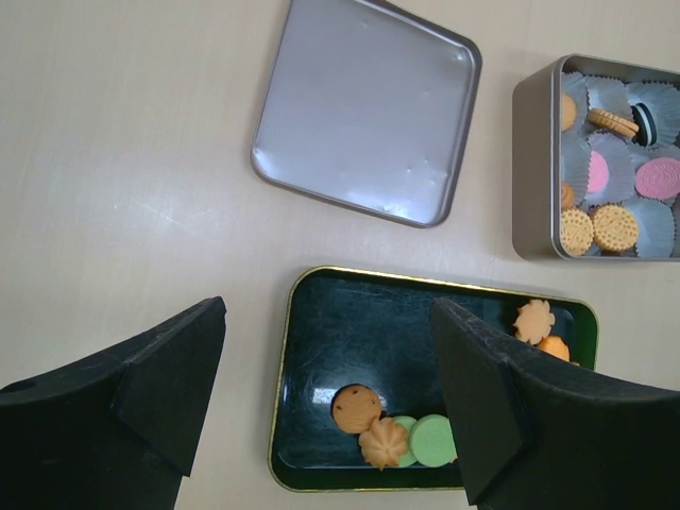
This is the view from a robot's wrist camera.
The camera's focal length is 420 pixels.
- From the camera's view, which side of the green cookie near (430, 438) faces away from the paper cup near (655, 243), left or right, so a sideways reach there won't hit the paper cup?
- Left
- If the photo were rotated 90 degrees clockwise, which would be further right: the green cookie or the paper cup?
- The paper cup
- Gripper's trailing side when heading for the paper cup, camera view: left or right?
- Left
